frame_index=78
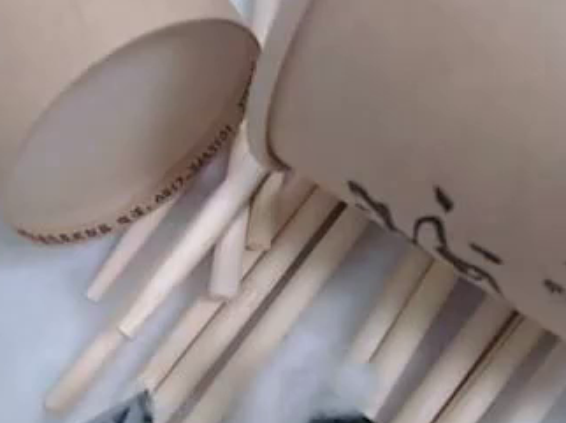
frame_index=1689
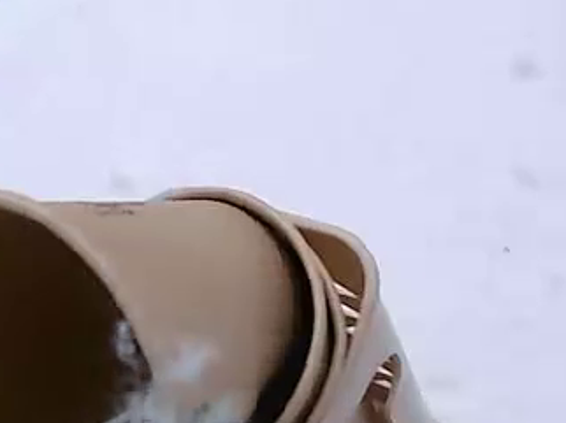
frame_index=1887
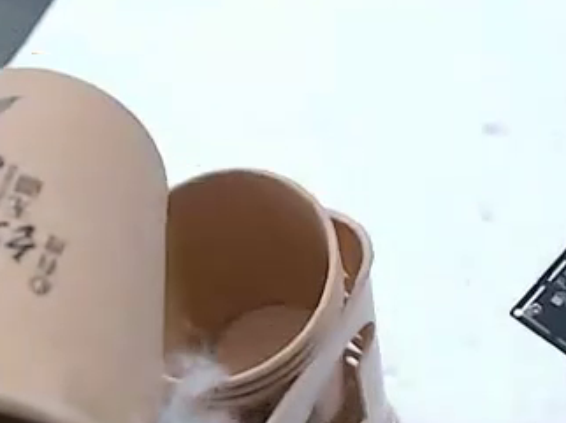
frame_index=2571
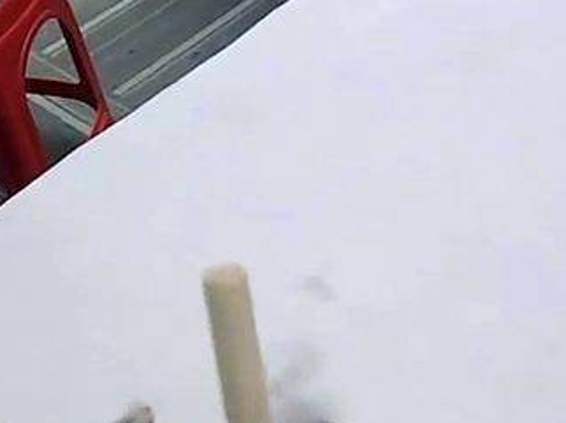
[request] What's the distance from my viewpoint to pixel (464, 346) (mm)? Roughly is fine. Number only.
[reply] 343
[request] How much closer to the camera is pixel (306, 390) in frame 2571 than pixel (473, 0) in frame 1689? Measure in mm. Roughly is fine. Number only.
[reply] 102
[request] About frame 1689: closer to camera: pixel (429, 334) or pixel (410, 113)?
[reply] pixel (429, 334)
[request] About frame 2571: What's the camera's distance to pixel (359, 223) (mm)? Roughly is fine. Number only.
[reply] 393
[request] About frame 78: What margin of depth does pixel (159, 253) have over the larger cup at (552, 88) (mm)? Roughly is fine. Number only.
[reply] 72
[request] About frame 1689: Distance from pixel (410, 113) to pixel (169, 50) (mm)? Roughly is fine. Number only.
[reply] 156
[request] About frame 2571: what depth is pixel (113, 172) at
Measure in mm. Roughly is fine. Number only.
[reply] 426
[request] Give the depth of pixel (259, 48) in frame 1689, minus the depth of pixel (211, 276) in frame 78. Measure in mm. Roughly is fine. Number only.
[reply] 309
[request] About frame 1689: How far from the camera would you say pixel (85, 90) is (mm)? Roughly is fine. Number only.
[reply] 484
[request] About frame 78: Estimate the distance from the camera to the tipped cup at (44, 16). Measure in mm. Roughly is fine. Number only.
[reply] 113
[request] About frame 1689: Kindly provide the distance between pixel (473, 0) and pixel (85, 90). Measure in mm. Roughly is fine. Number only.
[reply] 226
